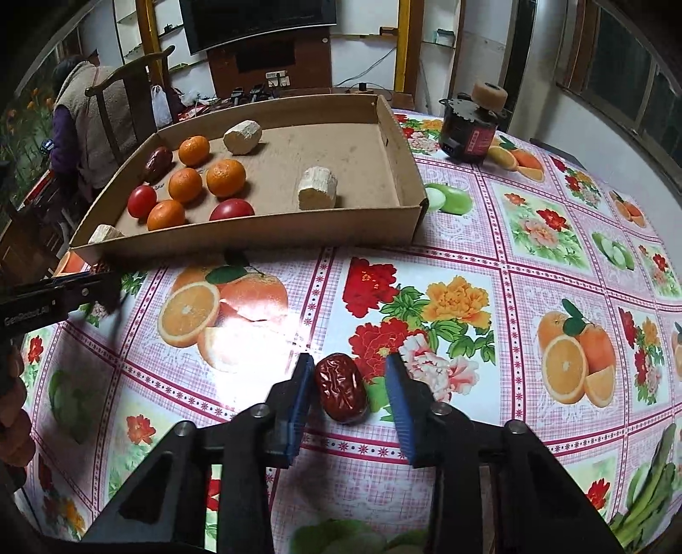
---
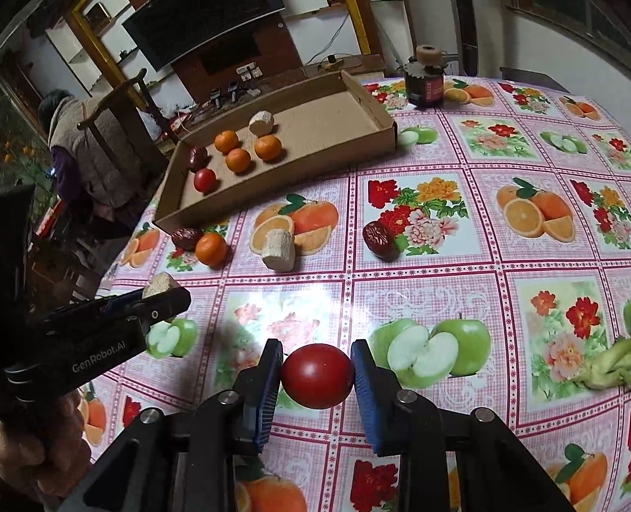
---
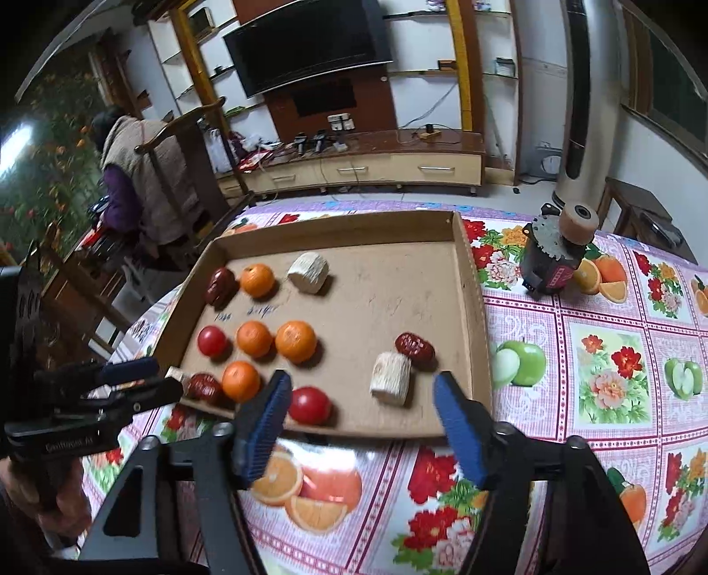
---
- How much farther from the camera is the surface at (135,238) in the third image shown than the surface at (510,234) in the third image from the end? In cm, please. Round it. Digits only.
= 87
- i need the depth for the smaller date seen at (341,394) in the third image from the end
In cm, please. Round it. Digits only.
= 10
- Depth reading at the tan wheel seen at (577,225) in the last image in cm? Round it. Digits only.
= 15
